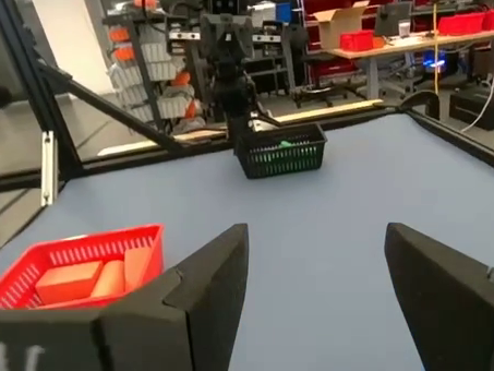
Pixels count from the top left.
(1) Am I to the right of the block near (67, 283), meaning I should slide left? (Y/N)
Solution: Y.
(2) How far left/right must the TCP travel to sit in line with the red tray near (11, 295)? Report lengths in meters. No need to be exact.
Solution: Just about 0.27 meters left.
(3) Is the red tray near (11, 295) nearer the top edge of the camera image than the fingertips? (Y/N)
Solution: N.
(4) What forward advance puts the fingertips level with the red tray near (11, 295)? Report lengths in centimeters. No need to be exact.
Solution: 17 centimeters more.
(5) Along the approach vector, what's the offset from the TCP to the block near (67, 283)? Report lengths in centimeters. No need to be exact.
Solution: The block near (67, 283): 19 centimeters.
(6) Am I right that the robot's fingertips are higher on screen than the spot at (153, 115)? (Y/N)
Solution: N.
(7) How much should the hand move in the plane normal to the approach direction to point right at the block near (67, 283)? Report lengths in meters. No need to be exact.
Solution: Move 0.22 meters left and 0.17 meters down.
